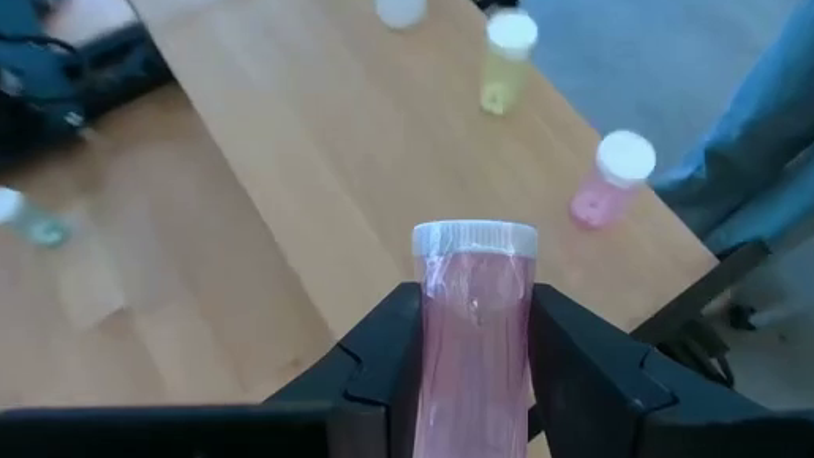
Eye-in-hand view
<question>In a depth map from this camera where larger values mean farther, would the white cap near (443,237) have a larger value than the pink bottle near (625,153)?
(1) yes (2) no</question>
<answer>(2) no</answer>
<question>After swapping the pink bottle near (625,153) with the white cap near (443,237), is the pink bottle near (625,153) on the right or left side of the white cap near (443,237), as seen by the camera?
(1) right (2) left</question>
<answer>(2) left</answer>
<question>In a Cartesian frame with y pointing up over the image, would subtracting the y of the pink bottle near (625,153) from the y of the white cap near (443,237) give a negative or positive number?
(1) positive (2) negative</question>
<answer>(2) negative</answer>
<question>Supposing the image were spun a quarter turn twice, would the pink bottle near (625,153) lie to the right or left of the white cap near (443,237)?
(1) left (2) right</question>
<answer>(1) left</answer>
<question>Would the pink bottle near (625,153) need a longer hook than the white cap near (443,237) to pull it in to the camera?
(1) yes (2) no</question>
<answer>(1) yes</answer>
